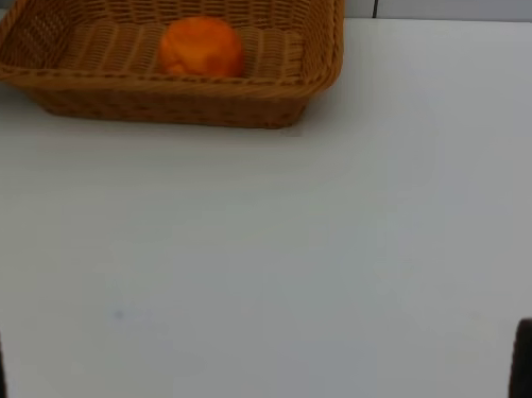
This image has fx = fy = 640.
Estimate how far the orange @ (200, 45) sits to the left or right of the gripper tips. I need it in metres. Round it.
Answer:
Left: 0.03 metres.
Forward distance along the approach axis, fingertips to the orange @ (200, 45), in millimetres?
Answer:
440 millimetres.
